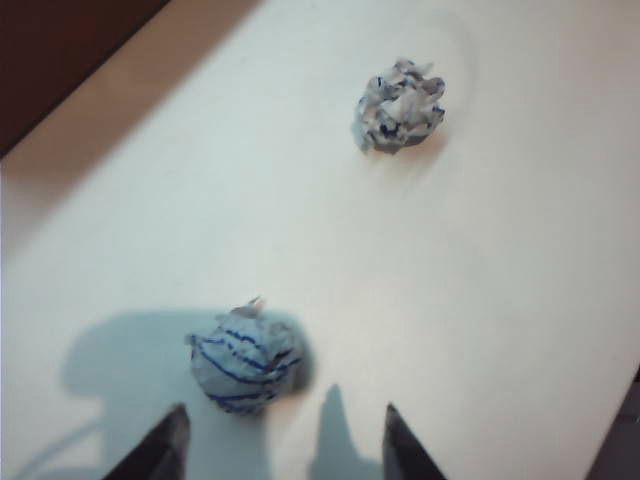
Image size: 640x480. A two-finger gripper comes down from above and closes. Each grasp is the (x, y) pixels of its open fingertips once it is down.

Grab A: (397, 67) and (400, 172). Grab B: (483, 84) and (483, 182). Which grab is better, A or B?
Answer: A

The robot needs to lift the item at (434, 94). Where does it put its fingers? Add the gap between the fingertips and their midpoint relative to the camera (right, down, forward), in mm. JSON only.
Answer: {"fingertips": [[325, 108], [473, 132]], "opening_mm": 61, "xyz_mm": [29, -49, 185]}

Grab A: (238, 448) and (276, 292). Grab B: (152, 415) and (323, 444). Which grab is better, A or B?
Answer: A

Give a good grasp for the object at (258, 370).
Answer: [[239, 447], [252, 286]]

